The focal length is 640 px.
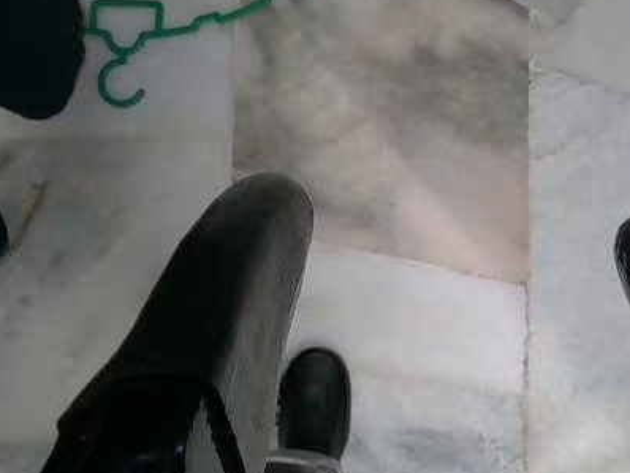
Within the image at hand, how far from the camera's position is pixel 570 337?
0.626 meters

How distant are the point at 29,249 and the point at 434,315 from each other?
414 mm

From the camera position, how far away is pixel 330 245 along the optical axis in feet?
2.140

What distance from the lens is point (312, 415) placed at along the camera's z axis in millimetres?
608

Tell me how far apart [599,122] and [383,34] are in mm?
243

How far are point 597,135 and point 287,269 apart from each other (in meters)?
0.640

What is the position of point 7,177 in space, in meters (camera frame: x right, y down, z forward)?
(-0.310, -0.059, 0.683)

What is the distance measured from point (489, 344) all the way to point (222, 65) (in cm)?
39.6

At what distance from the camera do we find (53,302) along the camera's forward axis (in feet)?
2.195

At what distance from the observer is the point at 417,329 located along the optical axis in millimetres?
638

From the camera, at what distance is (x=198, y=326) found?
0.065 m

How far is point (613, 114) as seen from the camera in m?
0.645

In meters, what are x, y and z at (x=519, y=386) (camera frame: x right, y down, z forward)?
(0.207, 0.152, 0.625)

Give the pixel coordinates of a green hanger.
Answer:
[173,3]

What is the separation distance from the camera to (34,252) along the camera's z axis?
675mm
